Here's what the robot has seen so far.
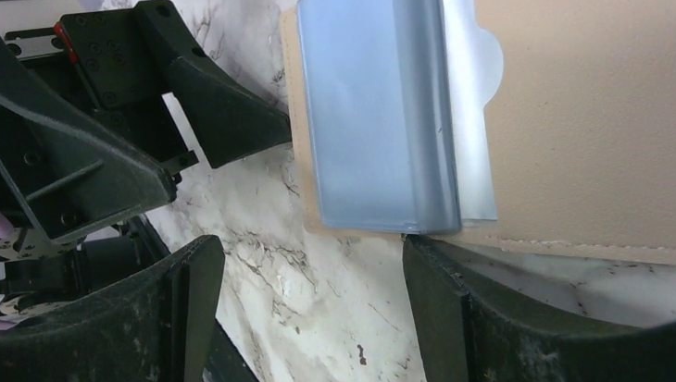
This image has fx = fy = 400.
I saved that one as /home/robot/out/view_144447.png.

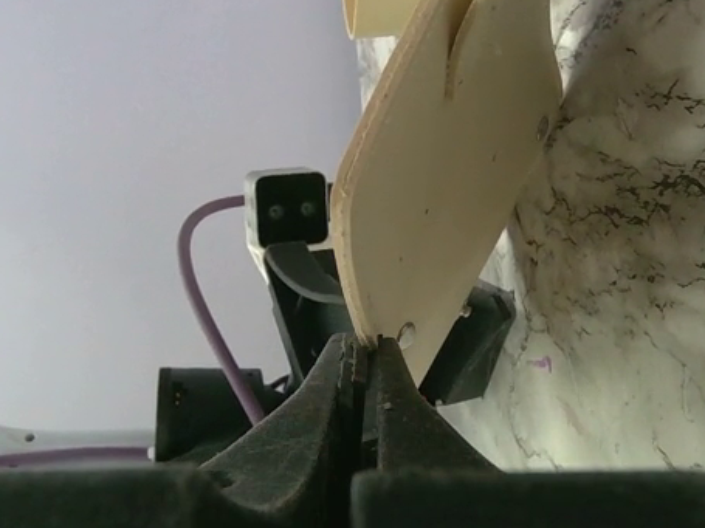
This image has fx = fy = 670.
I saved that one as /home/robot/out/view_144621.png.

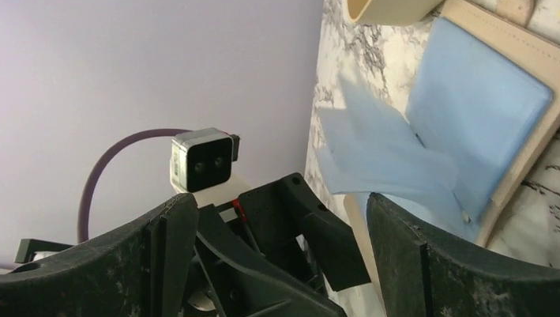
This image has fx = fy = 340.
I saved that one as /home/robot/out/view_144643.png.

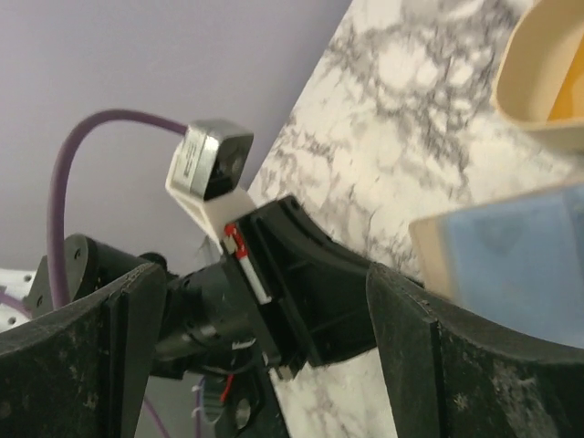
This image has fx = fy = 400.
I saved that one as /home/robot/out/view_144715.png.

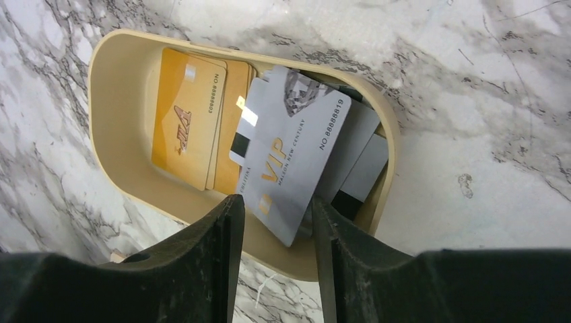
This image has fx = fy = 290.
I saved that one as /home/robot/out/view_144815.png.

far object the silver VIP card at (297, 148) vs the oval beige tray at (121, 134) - the oval beige tray
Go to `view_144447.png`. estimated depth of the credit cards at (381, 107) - 144 millimetres
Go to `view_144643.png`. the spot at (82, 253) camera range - 86 millimetres
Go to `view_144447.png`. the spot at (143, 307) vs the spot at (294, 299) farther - the spot at (294, 299)
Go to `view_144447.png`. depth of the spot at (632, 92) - 96 millimetres
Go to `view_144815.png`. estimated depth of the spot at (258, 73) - 168 millimetres
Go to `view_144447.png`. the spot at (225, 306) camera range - 303 millimetres
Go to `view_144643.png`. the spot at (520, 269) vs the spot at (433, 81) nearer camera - the spot at (520, 269)
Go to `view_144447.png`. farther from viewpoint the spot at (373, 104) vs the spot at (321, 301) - the spot at (321, 301)
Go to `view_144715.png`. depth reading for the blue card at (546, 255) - 196 millimetres
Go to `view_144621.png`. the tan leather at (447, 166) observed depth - 153 millimetres
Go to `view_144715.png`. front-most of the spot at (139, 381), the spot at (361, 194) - the spot at (139, 381)
